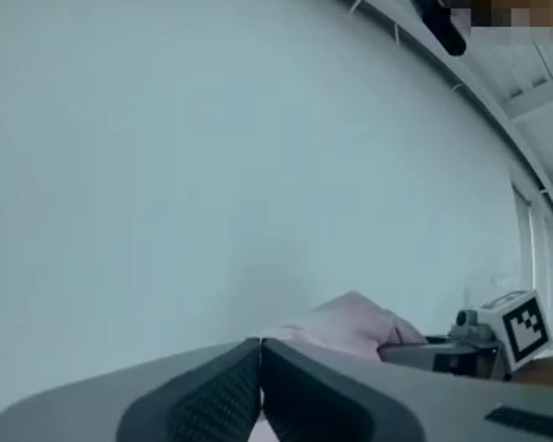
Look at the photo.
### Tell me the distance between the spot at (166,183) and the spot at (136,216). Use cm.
11.6 cm

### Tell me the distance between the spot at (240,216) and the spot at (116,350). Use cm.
45.1 cm

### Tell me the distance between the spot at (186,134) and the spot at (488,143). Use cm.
201.5 cm

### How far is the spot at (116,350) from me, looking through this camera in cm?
47.5 cm

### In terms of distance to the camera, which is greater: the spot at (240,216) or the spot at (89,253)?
the spot at (240,216)

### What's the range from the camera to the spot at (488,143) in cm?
151.5 cm

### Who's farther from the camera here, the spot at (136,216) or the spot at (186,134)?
the spot at (186,134)

